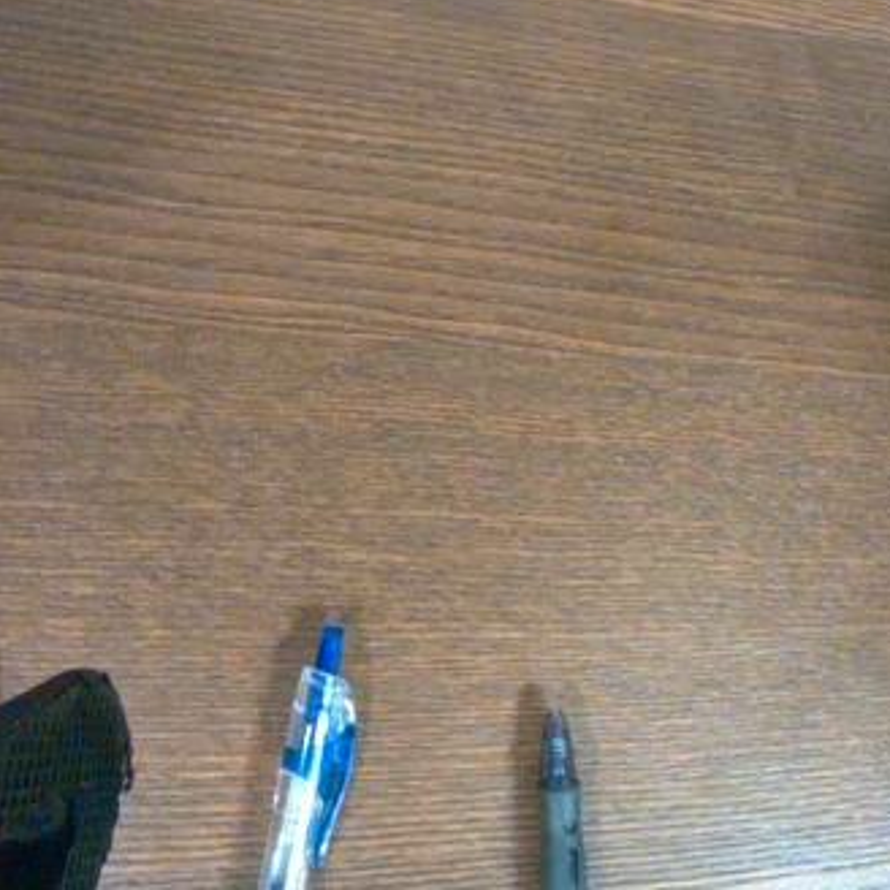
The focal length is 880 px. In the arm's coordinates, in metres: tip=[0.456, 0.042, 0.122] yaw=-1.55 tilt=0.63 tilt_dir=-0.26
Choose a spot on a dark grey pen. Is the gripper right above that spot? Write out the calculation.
Dark grey pen: pixel (565, 834)
Where the gripper would land: (456, 613)
Offset right in the picture ≈ 0.027 m
Offset up in the picture ≈ -0.053 m
Picture right, in the arm's axes = (cos(yaw), sin(yaw)) = (cos(-1.55), sin(-1.55)) = (0.021, -1.000)
Picture up, in the arm's axes = (-sin(yaw), cos(yaw)) = (1.000, 0.021)
Move = offset right × picture right + offset up × picture up = 0.027 × (0.021, -1.000) + (-0.053) × (1.000, 0.021) = (-0.052, -0.028) m
New position = tip + move = (0.456, 0.042) + (-0.052, -0.028) = (0.404, 0.014) m
Distance to move = √((-0.052)² + (-0.028)²) = 0.059 m
Lined up (within 0.02 m)? 0.059 ≥ 0.02, so no
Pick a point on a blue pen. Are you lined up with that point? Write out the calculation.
Blue pen: pixel (318, 769)
Where the gripper would land: (456, 613)
Offset right in the picture ≈ -0.032 m
Offset up in the picture ≈ -0.034 m
Picture right, in the arm's axes = (cos(yaw), sin(yaw)) = (cos(-1.55), sin(-1.55)) = (0.021, -1.000)
Picture up, in the arm's axes = (-sin(yaw), cos(yaw)) = (1.000, 0.021)
Move = offset right × picture right + offset up × picture up = -0.032 × (0.021, -1.000) + (-0.034) × (1.000, 0.021) = (-0.035, 0.031) m
New position = tip + move = (0.456, 0.042) + (-0.035, 0.031) = (0.421, 0.073) m
Distance to move = √((-0.035)² + 0.031²) = 0.047 m
Lined up (within 0.02 m)? 0.047 ≥ 0.02, so no
